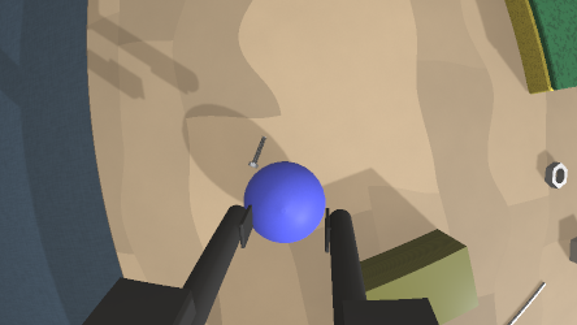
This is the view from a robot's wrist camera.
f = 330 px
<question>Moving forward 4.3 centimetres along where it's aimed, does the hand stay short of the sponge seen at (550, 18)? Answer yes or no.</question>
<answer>Yes.</answer>
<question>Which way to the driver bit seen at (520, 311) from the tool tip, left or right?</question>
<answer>Right.</answer>
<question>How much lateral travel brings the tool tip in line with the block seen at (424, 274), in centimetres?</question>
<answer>Right by 6.3 centimetres.</answer>
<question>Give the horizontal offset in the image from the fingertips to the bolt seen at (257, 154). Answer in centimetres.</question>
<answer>Left by 2.1 centimetres.</answer>
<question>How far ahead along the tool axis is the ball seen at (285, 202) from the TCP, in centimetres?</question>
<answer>Approximately 1.7 centimetres.</answer>
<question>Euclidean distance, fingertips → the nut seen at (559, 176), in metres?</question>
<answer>Approximately 0.196 metres.</answer>
